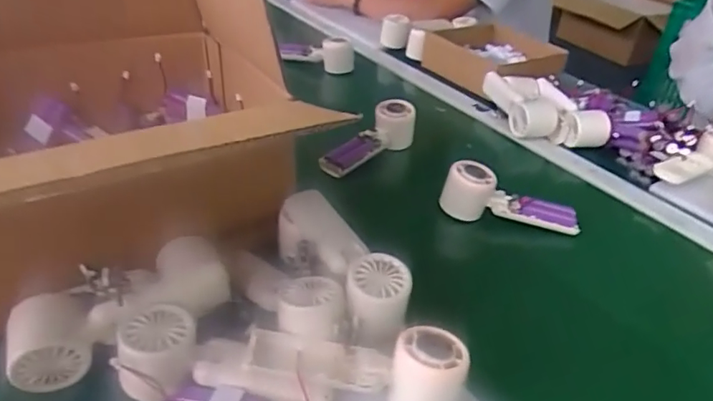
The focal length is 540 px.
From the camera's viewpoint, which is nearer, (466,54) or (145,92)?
(145,92)

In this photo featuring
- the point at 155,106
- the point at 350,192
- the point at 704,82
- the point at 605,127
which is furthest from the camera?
the point at 704,82

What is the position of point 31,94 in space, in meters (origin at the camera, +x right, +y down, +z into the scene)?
(-0.327, -0.106, 0.556)

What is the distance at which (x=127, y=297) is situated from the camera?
16.84 inches

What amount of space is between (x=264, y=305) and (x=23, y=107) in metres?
0.326

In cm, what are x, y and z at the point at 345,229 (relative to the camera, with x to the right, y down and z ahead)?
(-1.1, 2.8, 51.3)

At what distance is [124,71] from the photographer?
2.004ft

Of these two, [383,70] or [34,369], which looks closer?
[34,369]

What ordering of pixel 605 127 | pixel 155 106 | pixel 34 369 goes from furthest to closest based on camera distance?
pixel 605 127, pixel 155 106, pixel 34 369

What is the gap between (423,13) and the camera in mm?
1260

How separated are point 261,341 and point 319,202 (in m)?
0.159

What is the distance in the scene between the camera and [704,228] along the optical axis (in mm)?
663

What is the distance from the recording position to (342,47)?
989mm

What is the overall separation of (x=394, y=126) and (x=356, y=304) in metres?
0.372

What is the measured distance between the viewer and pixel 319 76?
1.035m

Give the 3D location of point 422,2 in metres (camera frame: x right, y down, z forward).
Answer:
(0.151, -0.451, 1.237)

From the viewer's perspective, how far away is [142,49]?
614 millimetres

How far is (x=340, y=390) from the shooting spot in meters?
0.404

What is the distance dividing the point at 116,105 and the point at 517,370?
63.1 cm

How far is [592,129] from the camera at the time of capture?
0.809 metres

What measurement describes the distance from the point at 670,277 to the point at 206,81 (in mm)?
653

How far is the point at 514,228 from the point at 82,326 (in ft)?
1.532

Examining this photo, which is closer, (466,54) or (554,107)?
(554,107)
